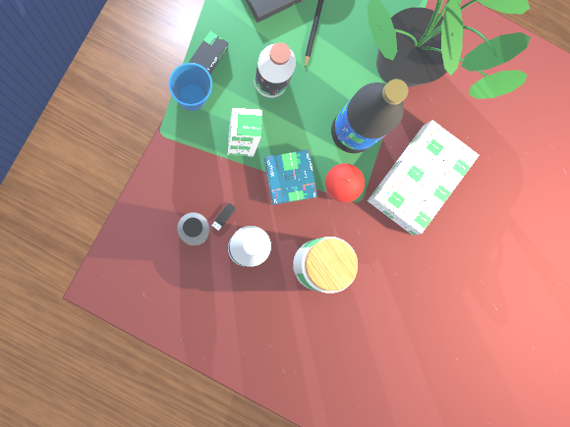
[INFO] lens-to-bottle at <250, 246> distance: 3.4ft.
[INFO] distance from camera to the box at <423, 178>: 4.1ft.
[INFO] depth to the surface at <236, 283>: 4.2ft.
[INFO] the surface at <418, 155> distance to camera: 4.1ft.
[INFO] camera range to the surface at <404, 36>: 4.0ft.
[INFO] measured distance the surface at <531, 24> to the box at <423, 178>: 3.2ft.
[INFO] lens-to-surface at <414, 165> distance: 4.1ft.
